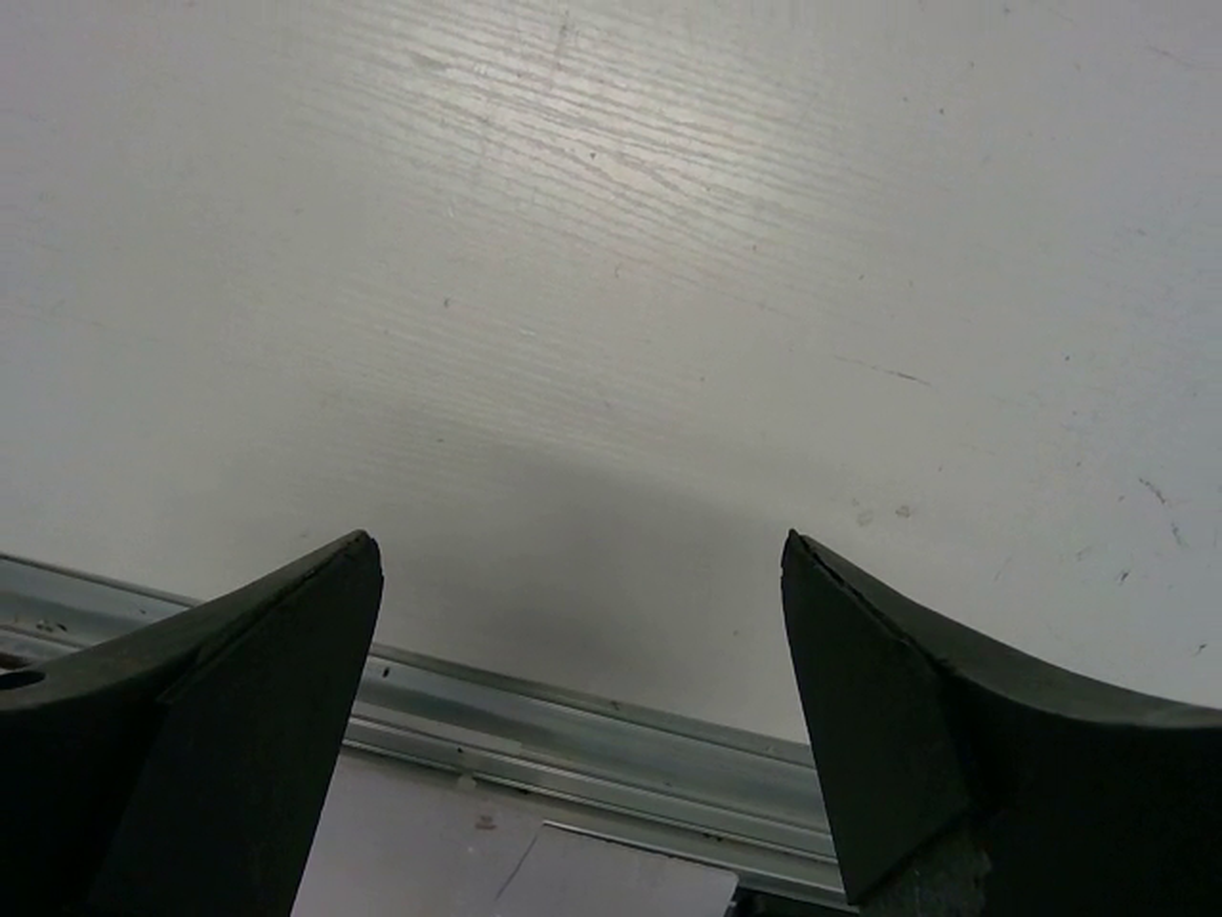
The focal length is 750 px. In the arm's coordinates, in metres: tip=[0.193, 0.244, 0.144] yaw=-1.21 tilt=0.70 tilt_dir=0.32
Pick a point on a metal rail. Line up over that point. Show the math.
Metal rail: pixel (573, 717)
Where the gripper would land: (582, 448)
Gap right in the picture ≈ -0.003 m
Gap up in the picture ≈ -0.111 m
Picture right, in the arm's axes = (cos(yaw), sin(yaw)) = (cos(-1.21), sin(-1.21)) = (0.353, -0.936)
Picture up, in the arm's axes = (-sin(yaw), cos(yaw)) = (0.936, 0.353)
Move = gap right × picture right + gap up × picture up = -0.003 × (0.353, -0.936) + (-0.111) × (0.936, 0.353) = (-0.105, -0.036) m
Goal = tip + move = (0.193, 0.244) + (-0.105, -0.036) = (0.088, 0.208) m
Length of the move = √((-0.105)² + (-0.036)²) = 0.111 m
Lined up before moving (within 0.02 m)? 0.111 ≥ 0.02, so no
